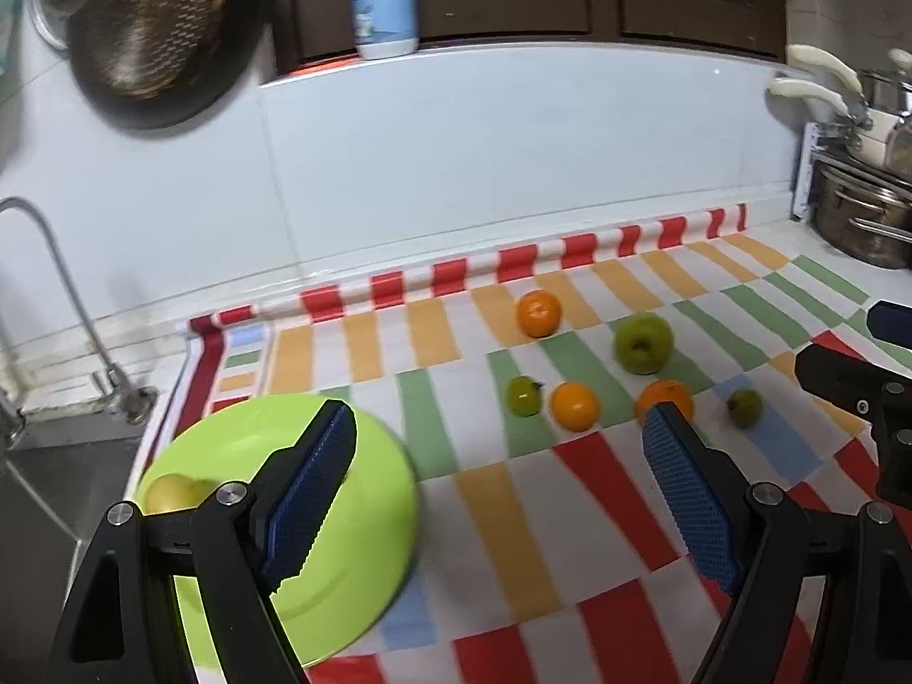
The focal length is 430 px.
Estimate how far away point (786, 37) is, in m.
0.53
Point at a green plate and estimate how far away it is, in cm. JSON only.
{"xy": [353, 574], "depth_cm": 19.1}
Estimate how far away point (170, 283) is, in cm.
37.5
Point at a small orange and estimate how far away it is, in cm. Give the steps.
Position in the image: (576, 408)
Edge pixels: (558, 422), (591, 390)
Size in pixels = √((591 - 558)² + (422 - 390)²) = 46 px
Actual size ≈ 3.1 cm
Depth = focal length · actual size / size in pixels = 430 · 3.1 / 46 = 29.0 cm
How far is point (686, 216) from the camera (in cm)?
51.5
